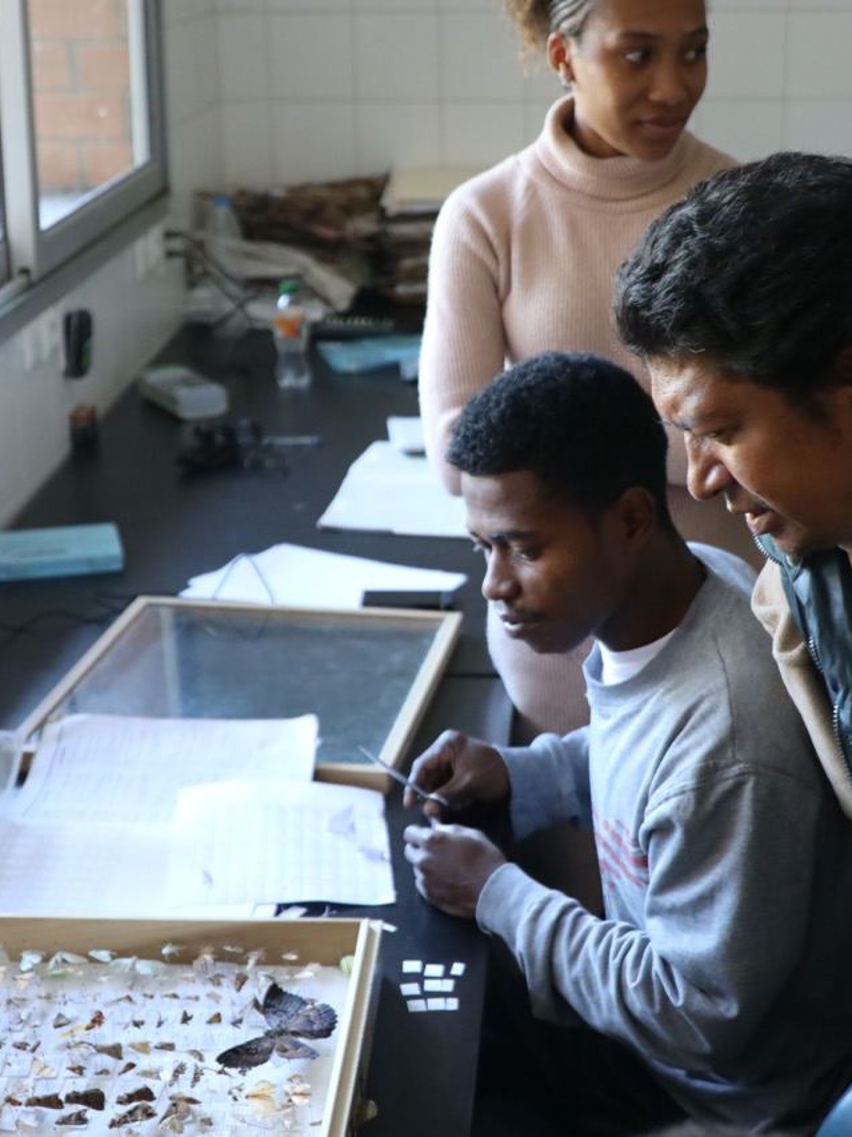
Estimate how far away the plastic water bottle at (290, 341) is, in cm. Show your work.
Opposite edges: (286, 279), (294, 389)
Actual span ≈ 21.1 cm
Span in the image = √((294 - 286)² + (389 - 279)²) = 110 px
Focal length ≈ 1720 px
Distance from the camera = focal length · actual span / span in the image = 1720 · 21.1 / 110 = 329.9 cm
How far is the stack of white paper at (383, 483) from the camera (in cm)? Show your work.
Opposite edges: (318, 519), (467, 532)
Actual span ≈ 22.2 cm
Span in the image = √((467 - 318)² + (532 - 519)²) = 150 px
Distance from the camera = focal length · actual span / span in the image = 1720 · 22.2 / 150 = 254.6 cm
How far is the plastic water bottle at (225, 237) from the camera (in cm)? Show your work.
Opposite edges: (219, 194), (230, 278)
Actual span ≈ 18.0 cm
Span in the image = √((230 - 219)² + (278 - 194)²) = 85 px
Distance from the camera = focal length · actual span / span in the image = 1720 · 18.0 / 85 = 364.2 cm
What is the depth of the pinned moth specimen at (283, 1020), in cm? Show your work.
Opposite edges: (216, 1059), (336, 1013)
Actual span ≈ 9.7 cm
Span in the image = √((336 - 216)² + (1059 - 1013)²) = 129 px
Distance from the camera = focal length · actual span / span in the image = 1720 · 9.7 / 129 = 129.3 cm
